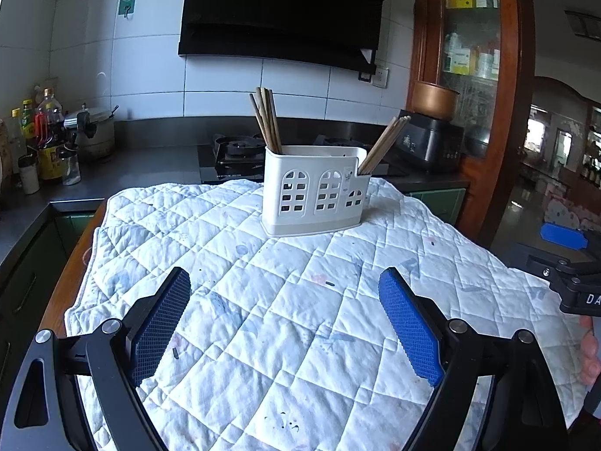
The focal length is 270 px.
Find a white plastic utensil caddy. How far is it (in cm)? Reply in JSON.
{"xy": [313, 188], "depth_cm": 44.2}
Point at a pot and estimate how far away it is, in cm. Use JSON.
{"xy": [434, 101], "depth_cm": 96.6}
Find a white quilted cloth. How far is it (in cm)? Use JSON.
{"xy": [292, 379], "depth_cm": 22.0}
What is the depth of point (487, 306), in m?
0.304
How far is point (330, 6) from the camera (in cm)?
95.1
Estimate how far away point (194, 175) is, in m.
0.757
